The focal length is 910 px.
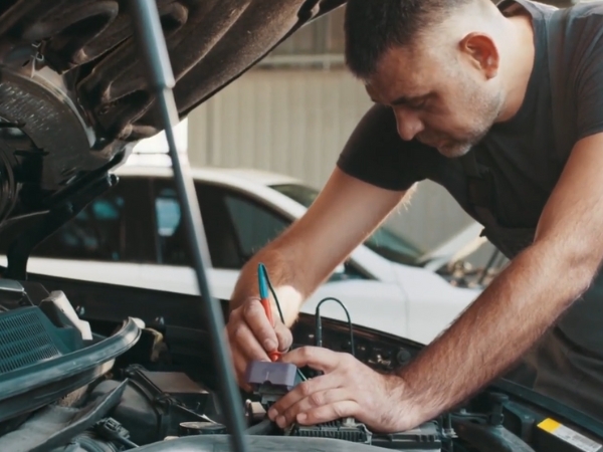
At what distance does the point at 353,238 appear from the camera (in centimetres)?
184

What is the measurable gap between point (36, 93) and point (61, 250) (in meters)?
2.75

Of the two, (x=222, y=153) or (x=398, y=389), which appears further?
(x=222, y=153)

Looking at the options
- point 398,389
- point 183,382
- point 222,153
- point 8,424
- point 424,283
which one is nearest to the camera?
point 8,424

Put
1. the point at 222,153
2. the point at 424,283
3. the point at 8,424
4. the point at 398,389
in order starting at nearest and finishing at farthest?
the point at 8,424 < the point at 398,389 < the point at 424,283 < the point at 222,153

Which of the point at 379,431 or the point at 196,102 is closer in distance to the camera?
the point at 379,431

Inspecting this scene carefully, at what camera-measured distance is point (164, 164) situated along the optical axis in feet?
13.7

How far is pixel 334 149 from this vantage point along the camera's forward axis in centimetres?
861

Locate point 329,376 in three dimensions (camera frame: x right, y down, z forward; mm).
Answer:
(37, 203, 1229)

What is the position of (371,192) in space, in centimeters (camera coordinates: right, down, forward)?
(14, -7, 183)

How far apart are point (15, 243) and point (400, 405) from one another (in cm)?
87

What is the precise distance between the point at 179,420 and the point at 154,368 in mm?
361

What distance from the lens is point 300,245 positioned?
1816 millimetres

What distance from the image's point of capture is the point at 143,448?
1023mm

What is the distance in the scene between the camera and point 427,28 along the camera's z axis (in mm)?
1421

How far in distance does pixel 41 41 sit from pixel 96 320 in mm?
711

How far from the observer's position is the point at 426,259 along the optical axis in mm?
4513

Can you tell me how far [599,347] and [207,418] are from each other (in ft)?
2.27

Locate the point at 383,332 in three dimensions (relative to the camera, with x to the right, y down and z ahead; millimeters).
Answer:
(165, 216, 1829)

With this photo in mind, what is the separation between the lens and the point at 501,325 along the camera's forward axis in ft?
4.26

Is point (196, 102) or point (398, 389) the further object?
point (196, 102)

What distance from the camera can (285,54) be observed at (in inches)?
335

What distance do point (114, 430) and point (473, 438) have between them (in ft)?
1.96
